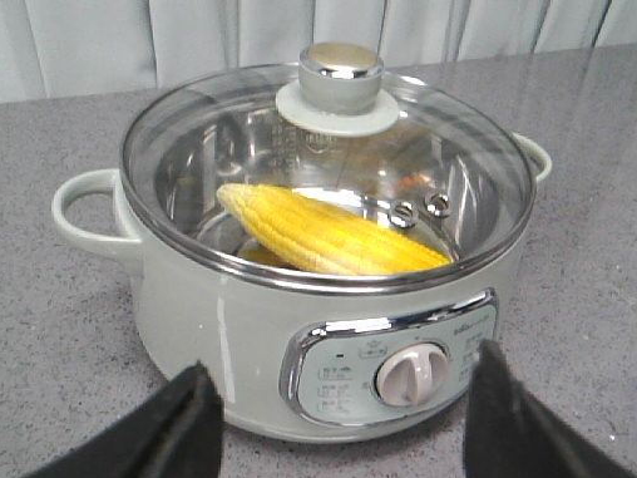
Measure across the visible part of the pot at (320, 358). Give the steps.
Real span ≈ 22.3 cm
Edge pixels: (124, 139), (481, 338)
Span in the image = sqrt((481 - 124)^2 + (338 - 139)^2) = 409 px
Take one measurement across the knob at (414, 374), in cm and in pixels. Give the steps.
Real span ≈ 3.8 cm
Edge pixels: (379, 393), (446, 359)
Span in the image = sqrt((446 - 379)^2 + (393 - 359)^2) = 75 px
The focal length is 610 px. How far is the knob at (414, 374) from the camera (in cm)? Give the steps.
Depth = focal length * real span / span in the image = 610 * 3.8 / 75 = 30.9 cm
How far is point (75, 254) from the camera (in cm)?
47.9
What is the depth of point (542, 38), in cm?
91.0
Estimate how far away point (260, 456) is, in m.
0.359
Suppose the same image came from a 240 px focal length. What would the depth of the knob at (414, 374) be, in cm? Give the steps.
Depth = focal length * real span / span in the image = 240 * 3.8 / 75 = 12.2 cm
